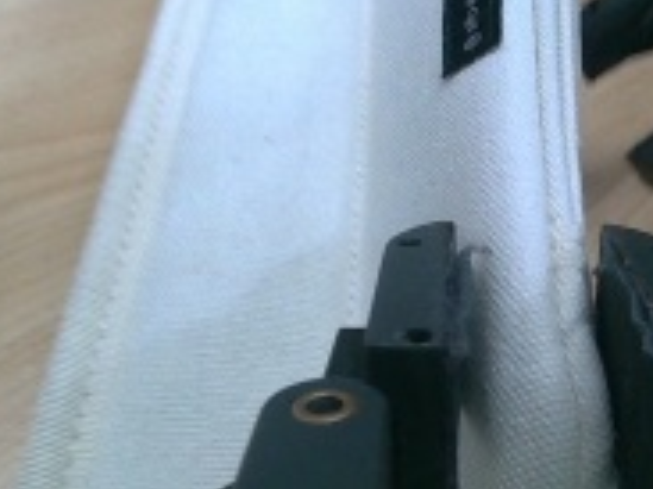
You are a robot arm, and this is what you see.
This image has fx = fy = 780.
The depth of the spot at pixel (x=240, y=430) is 17cm.
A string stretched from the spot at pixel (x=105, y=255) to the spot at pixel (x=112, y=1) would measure 9cm.
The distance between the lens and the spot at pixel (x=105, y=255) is 19cm.
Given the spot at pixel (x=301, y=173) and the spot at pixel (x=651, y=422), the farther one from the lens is the spot at pixel (x=301, y=173).
